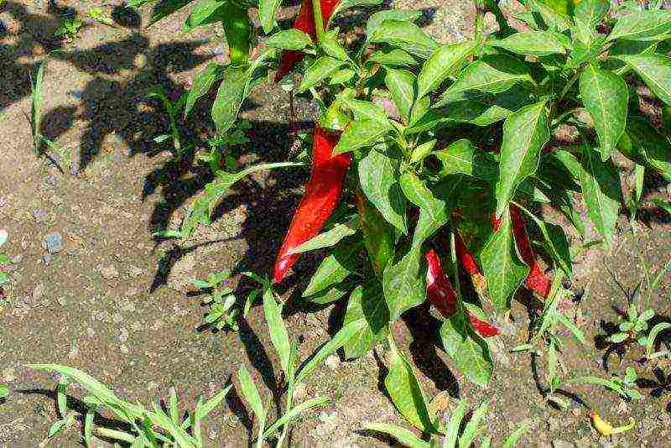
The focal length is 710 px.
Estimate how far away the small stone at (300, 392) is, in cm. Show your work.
Opposite edges: (299, 382), (299, 401)
Physical size ≈ 5.8 cm
Apparent size = 401 - 382 = 19 px
Distance from the camera = focal length * physical size / apparent size = 710 * 5.8 / 19 = 216.7 cm
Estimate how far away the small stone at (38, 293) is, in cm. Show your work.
Opposite edges: (42, 284), (32, 302)
Physical size ≈ 7.0 cm
Apparent size = sqrt((42 - 32)^2 + (302 - 284)^2) = 21 px
Distance from the camera = focal length * physical size / apparent size = 710 * 7.0 / 21 = 236.7 cm
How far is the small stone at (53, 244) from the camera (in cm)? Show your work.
Opposite edges: (53, 232), (53, 253)
Physical size ≈ 7.4 cm
Apparent size = 253 - 232 = 21 px
Distance from the camera = focal length * physical size / apparent size = 710 * 7.4 / 21 = 250.2 cm
